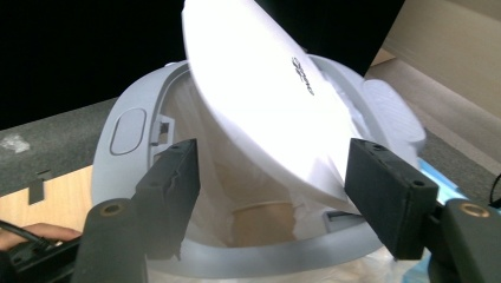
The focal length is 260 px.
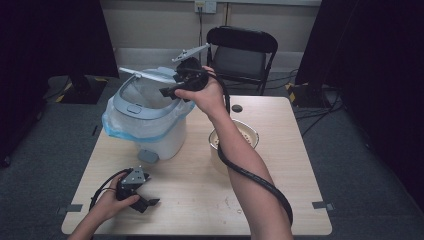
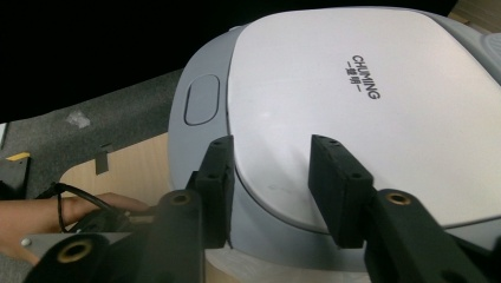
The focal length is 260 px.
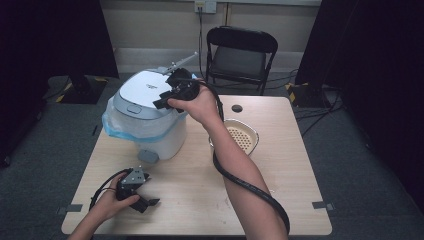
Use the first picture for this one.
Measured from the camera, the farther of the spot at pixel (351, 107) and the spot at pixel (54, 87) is the spot at pixel (54, 87).
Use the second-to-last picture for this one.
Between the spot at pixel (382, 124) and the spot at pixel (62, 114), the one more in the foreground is the spot at pixel (382, 124).
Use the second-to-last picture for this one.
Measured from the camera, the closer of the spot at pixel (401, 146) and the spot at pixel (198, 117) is the spot at pixel (401, 146).
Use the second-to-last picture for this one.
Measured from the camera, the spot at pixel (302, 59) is 17 cm away.
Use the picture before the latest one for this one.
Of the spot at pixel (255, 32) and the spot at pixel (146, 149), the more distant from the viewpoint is the spot at pixel (146, 149).
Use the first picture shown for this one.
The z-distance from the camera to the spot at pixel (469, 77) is 125 cm.
